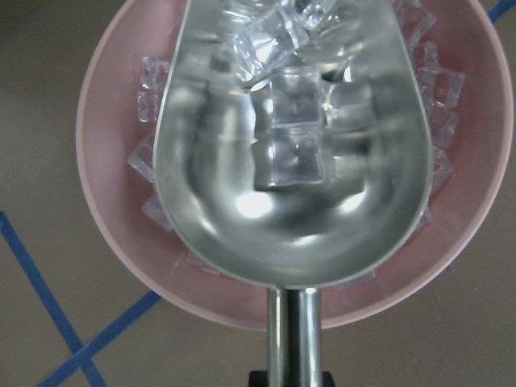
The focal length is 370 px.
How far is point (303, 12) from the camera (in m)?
0.16
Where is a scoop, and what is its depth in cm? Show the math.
Location: (296, 239)
Opposite edges: (158, 193), (428, 193)
Size in the image = 428 - 158 = 270 px
Actual size ≈ 9.5 cm
Depth = focal length × actual size / size in the image = 370 × 9.5 / 270 = 13.0 cm
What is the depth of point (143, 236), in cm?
19.5
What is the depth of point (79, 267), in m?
0.28
